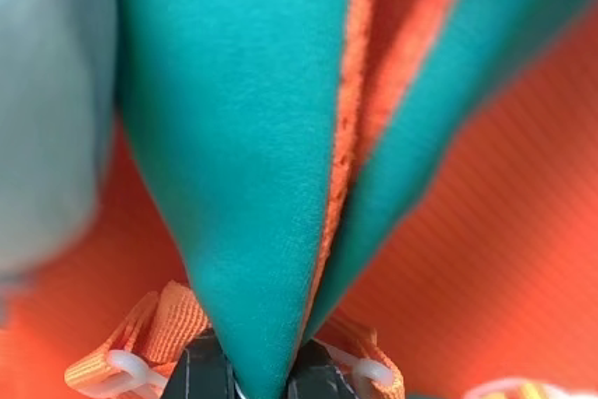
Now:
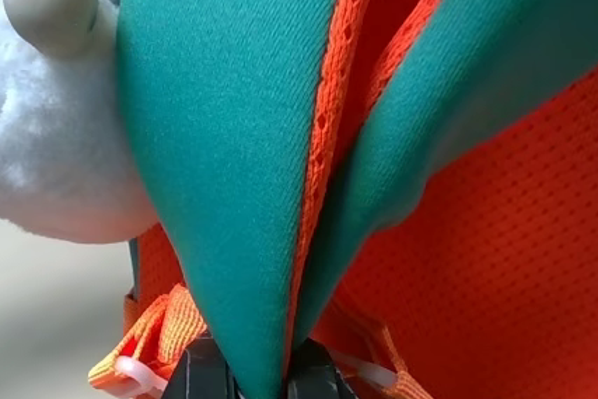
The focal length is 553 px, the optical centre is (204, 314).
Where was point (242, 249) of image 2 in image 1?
moved
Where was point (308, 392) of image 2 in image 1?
on the gripper
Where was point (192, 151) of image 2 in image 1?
moved
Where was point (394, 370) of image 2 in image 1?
moved
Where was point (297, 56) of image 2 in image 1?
moved
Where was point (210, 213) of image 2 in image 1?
moved
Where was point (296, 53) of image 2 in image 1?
moved
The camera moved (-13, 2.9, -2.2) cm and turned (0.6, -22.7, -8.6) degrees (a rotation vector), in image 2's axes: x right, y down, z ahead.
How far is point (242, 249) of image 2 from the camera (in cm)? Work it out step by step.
In image 1: it moved, so can't triangulate
Depth ≈ 10.2 cm
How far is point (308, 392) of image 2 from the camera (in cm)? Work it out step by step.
In image 1: it moves with the camera, so can't triangulate
Depth ≈ 10.3 cm
